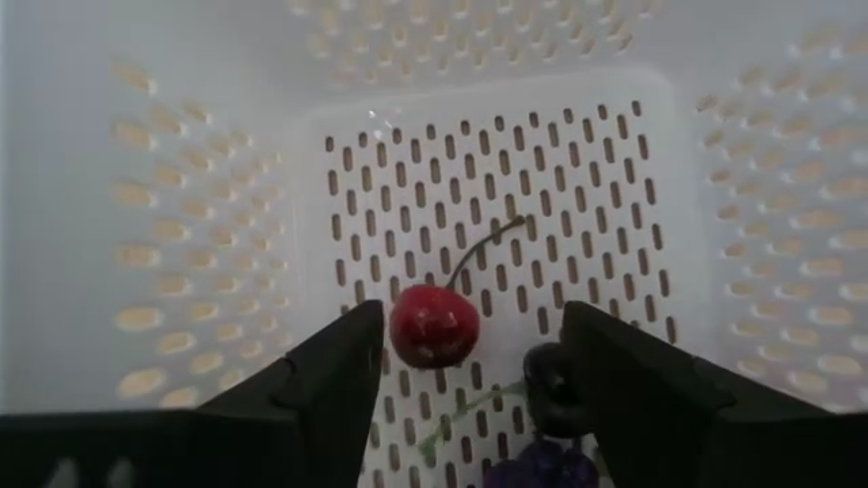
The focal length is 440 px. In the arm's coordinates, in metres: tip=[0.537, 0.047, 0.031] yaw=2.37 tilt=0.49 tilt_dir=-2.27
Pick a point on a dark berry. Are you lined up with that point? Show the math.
Dark berry: at (549, 384)
Spot straight below the gripper: (474, 322)
Offset right in the picture ≈ 0.019 m
Offset up in the picture ≈ -0.017 m
Picture right, in the arm's axes = (cos(yaw), sin(yaw)) = (cos(2.37), sin(2.37)) = (-0.717, 0.697)
Picture up, in the arm's axes = (-sin(yaw), cos(yaw)) = (-0.697, -0.717)
Move = offset right · picture right + offset up · picture up = 0.019 · (-0.717, 0.697) + (-0.017) · (-0.697, -0.717) = (-0.002, 0.025) m
Goal = tip + move = (0.537, 0.047) + (-0.002, 0.025) = (0.535, 0.072) m
Distance to move = √((-0.002)² + 0.025²) = 0.025 m
Lined up (within 0.02 m)? 0.025 ≥ 0.02, so no
